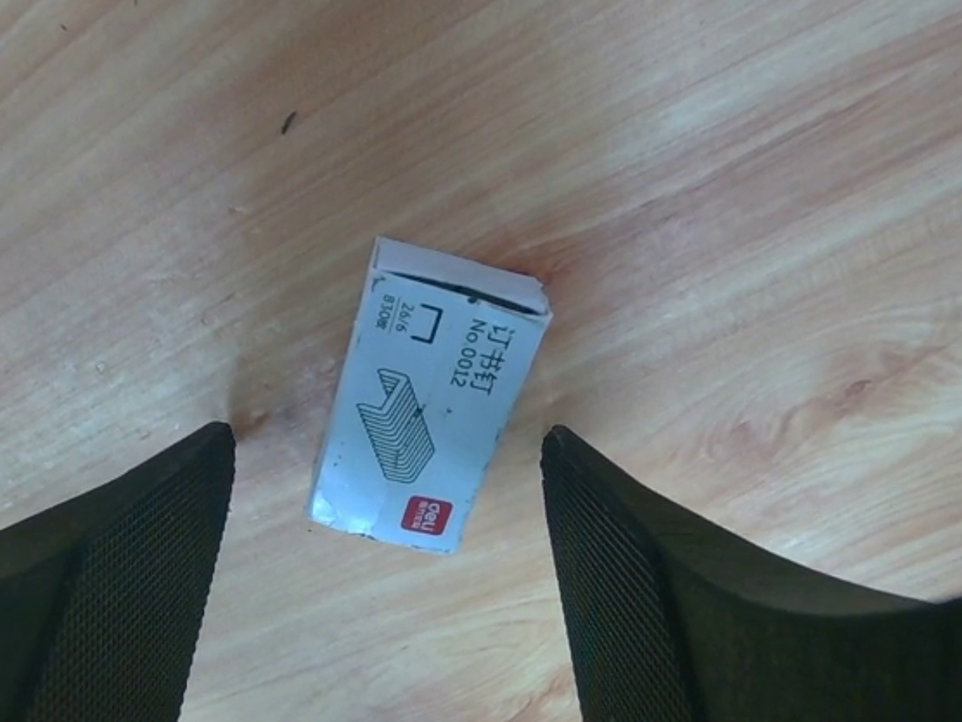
### How wide is the small white box near (431, 399) from the gripper's point of view?
The small white box near (431, 399): about 0.030 m.

